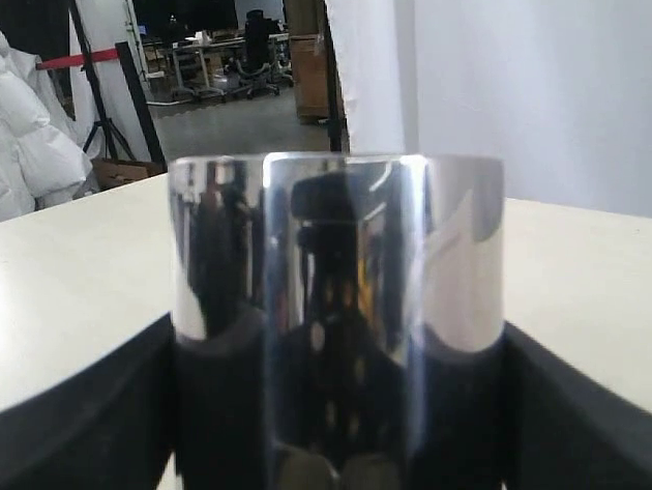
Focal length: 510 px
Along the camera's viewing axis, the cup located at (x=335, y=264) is 8 centimetres out.
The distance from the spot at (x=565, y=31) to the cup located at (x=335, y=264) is 77 centimetres.
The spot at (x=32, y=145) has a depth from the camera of 164 centimetres.
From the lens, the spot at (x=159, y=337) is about 10 centimetres away.
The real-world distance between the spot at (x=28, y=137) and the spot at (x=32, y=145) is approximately 3 centimetres.
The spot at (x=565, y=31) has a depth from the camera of 71 centimetres.
